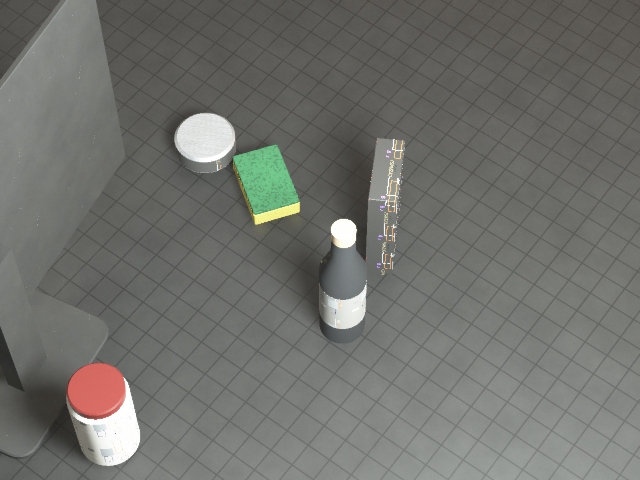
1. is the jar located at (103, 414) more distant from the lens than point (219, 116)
no
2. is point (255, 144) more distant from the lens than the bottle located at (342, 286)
yes
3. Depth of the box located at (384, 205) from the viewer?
Its depth is about 1.94 meters.
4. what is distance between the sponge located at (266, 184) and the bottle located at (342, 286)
About 0.27 meters, straight-line.
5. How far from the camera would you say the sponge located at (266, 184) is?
The sponge located at (266, 184) sits about 2.13 meters away.
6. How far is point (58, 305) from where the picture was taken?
2.05 meters, roughly.
